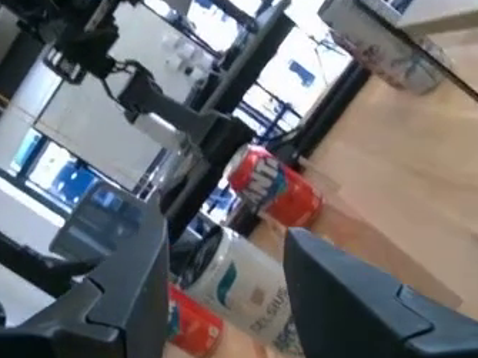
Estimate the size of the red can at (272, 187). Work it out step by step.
Physical size ≈ 12.6 cm
Edges: (232, 158), (313, 217)
Size in pixels = √((313 - 232)² + (217 - 158)²) = 100 px
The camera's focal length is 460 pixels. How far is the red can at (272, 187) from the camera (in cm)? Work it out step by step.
Depth = focal length × physical size / size in pixels = 460 × 12.6 / 100 = 58.0 cm
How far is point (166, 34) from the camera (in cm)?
226.0
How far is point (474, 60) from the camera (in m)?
0.47
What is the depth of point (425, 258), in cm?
35.7
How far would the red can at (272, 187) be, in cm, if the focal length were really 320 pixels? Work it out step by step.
Depth = focal length × physical size / size in pixels = 320 × 12.6 / 100 = 40.3 cm
